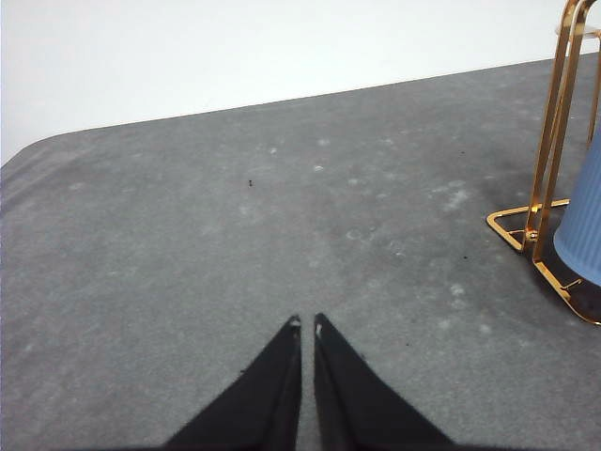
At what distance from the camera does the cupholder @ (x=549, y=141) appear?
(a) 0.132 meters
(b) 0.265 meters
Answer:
b
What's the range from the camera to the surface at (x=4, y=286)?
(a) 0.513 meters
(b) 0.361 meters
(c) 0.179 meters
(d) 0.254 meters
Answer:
b
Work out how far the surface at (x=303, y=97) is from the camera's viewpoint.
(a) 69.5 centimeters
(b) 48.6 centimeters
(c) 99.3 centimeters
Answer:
a
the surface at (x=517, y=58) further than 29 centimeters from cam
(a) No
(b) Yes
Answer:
b
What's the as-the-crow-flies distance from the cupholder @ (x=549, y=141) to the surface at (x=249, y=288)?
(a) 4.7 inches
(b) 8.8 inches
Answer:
b
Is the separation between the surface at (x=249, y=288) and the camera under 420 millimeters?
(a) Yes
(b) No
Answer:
a
